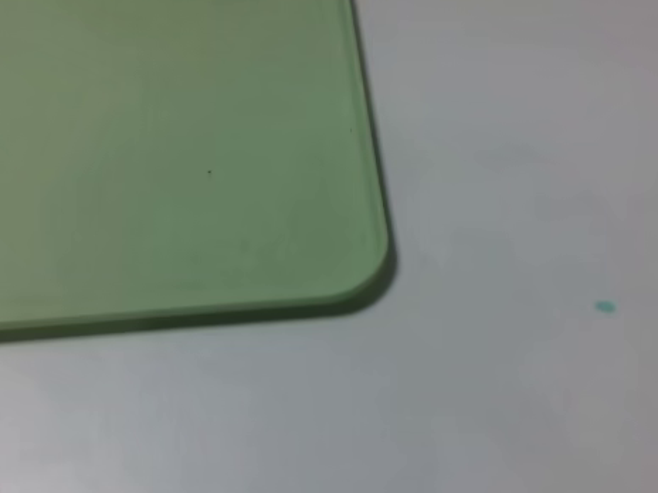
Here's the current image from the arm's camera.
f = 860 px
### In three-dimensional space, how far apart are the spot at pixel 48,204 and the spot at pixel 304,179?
~12.9 centimetres

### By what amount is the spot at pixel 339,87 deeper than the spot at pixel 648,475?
~11.4 centimetres

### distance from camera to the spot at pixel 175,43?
~49.4 centimetres

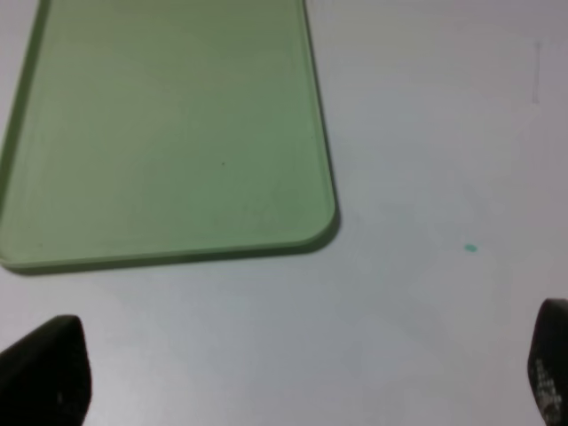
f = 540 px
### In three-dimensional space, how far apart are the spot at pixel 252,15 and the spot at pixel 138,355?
~35.4 centimetres

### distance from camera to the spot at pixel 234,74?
~50.1 centimetres

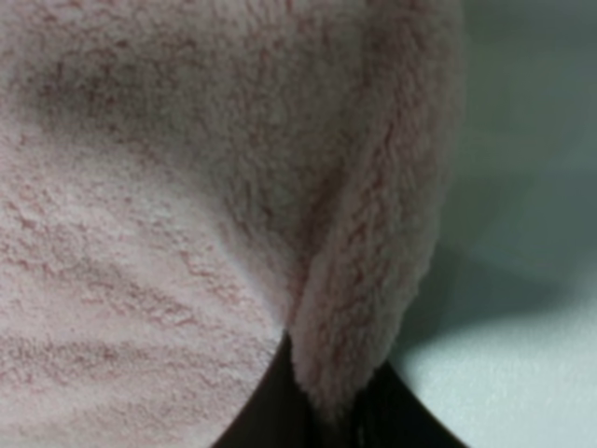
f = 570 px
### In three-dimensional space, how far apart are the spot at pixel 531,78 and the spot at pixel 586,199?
~2.1 centimetres

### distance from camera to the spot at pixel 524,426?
~11.5 centimetres

